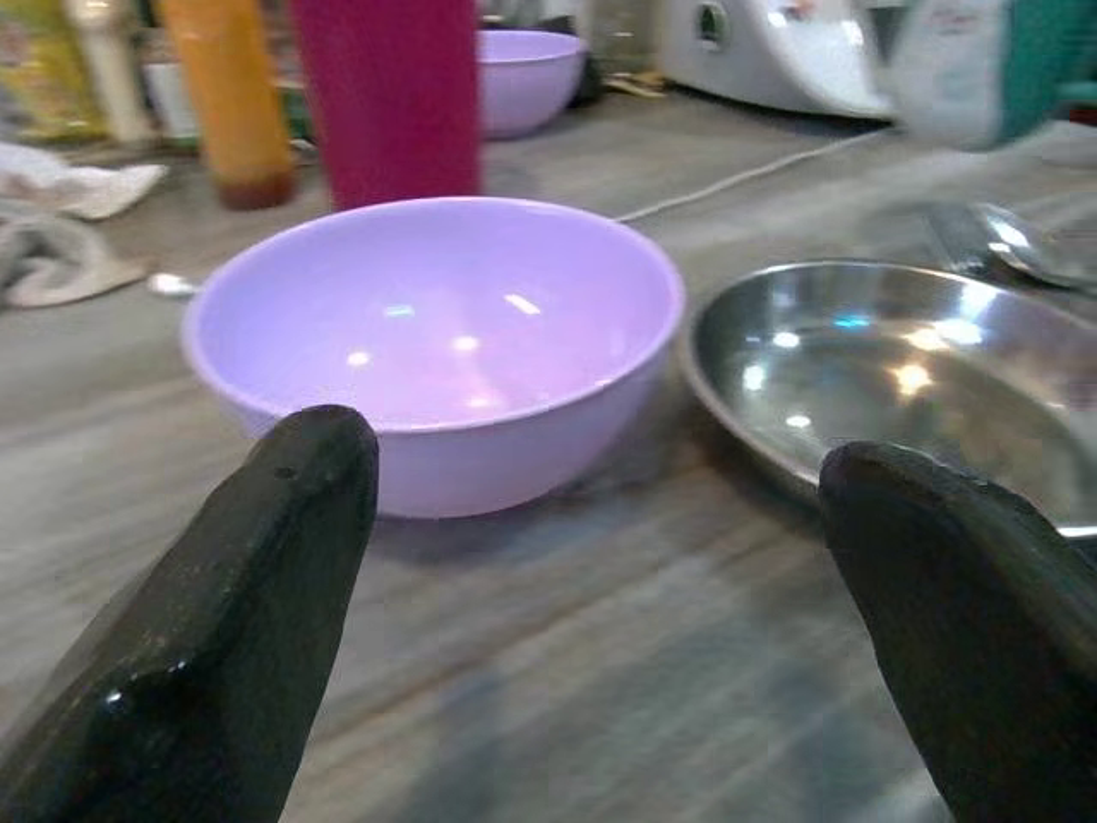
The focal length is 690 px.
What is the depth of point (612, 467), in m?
0.225
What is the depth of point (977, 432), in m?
0.234
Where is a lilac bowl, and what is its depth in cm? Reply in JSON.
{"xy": [492, 330], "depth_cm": 25.1}
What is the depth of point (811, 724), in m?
0.156
